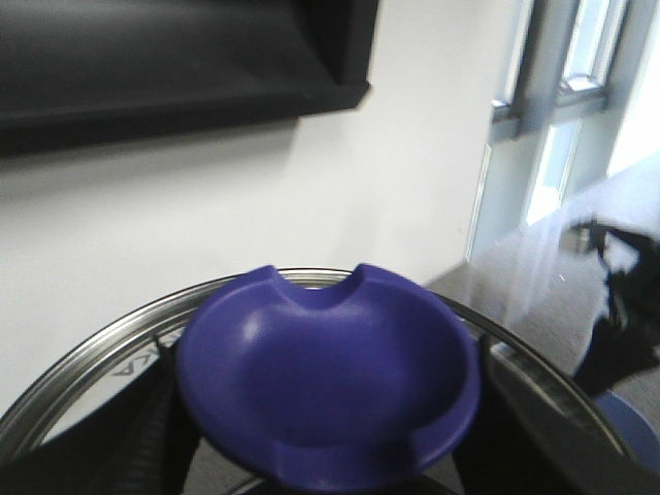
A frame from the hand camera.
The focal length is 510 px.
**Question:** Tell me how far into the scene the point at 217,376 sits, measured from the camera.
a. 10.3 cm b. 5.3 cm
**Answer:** a

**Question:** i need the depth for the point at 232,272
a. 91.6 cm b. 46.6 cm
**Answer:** b

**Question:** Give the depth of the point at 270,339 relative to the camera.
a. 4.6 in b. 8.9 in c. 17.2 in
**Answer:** a

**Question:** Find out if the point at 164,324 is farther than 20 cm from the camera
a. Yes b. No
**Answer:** b

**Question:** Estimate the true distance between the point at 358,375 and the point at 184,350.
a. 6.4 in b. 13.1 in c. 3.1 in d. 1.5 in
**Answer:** d

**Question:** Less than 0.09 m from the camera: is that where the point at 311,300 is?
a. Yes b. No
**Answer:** b

